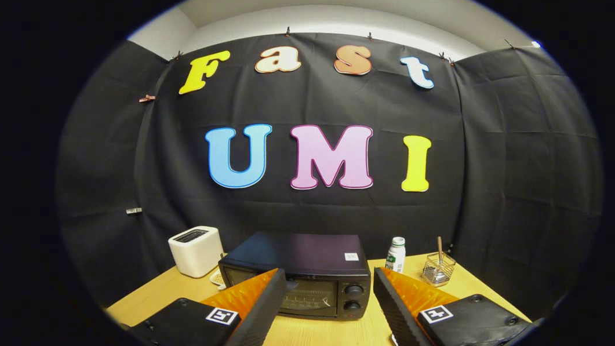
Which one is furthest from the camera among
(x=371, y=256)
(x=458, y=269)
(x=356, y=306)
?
(x=371, y=256)

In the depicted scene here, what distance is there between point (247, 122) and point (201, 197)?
45.8 centimetres

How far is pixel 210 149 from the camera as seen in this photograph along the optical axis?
830mm

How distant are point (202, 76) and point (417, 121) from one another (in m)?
1.241

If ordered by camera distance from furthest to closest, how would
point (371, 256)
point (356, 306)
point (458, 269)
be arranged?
point (371, 256), point (458, 269), point (356, 306)

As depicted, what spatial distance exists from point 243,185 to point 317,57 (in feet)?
2.761

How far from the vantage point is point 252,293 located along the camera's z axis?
93 millimetres

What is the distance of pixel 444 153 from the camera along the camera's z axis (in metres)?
0.822

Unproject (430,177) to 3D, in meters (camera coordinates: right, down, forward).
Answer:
(0.621, 0.013, 0.818)

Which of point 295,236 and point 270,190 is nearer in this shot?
point 295,236

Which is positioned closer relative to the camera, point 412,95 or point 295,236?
point 295,236

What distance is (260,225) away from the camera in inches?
32.23

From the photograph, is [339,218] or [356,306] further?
[339,218]

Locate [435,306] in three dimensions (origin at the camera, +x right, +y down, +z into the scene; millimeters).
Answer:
(63, 78, 56)

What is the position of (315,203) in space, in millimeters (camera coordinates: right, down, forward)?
(32, 153, 818)

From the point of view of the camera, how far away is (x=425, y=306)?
5.9 cm

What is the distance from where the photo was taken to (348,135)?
825mm

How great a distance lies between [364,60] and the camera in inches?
32.93

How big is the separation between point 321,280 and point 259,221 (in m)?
0.566

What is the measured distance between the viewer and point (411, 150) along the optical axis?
82.2cm

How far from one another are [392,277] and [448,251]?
1145mm

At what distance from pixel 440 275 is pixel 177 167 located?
1217mm

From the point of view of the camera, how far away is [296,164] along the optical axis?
0.824 meters
